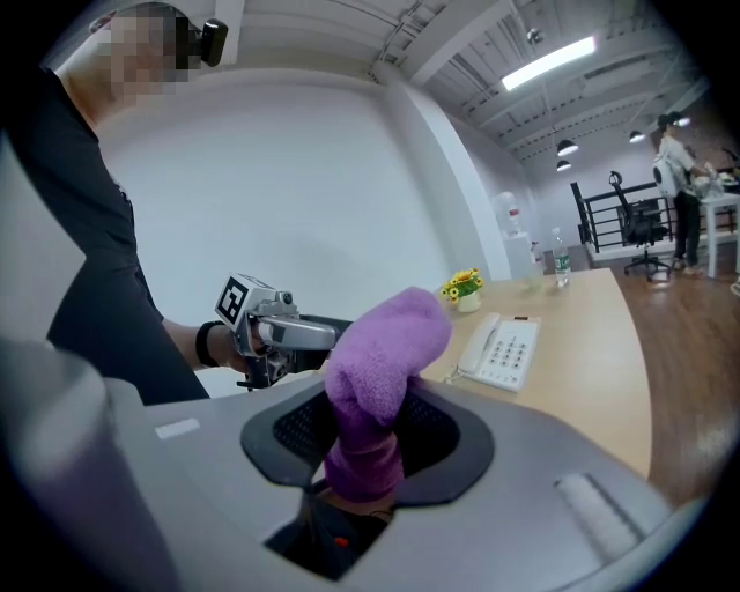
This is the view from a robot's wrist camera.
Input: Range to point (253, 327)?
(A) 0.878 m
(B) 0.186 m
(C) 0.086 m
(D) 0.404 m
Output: (B) 0.186 m
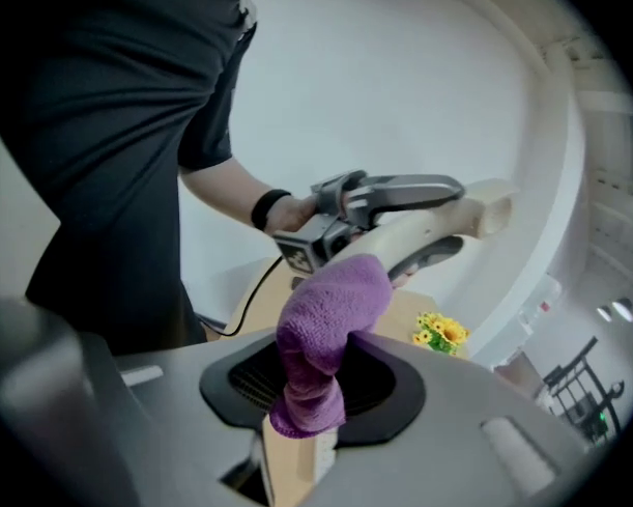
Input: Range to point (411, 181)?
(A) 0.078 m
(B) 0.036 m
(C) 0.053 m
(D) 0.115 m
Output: (D) 0.115 m
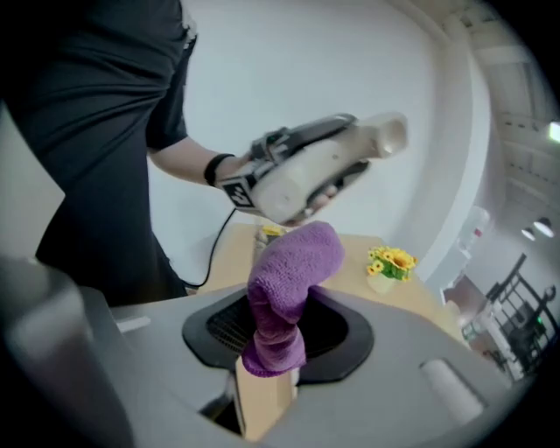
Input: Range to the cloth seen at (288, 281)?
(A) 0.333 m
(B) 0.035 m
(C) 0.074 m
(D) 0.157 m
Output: (C) 0.074 m
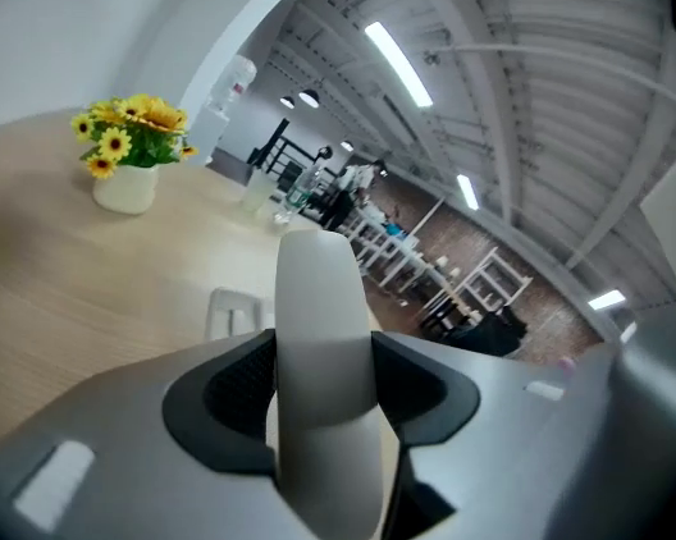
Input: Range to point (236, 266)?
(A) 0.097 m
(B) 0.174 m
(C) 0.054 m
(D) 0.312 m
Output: (D) 0.312 m
